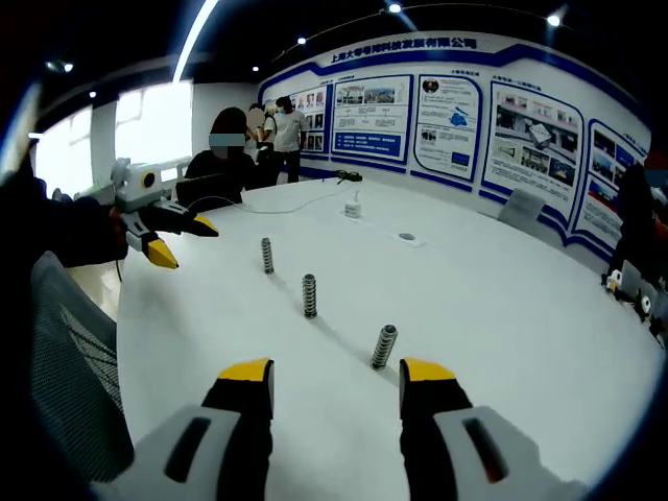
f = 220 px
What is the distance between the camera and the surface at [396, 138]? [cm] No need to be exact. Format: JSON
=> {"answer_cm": 211}
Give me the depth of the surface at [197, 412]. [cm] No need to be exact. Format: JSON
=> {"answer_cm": 5}
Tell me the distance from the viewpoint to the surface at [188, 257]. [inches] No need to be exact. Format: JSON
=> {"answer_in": 15}
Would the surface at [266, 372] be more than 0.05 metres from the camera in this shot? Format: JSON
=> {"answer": true}
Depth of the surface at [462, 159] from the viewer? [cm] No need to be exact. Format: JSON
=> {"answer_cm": 168}
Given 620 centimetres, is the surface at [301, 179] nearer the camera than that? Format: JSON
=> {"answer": true}
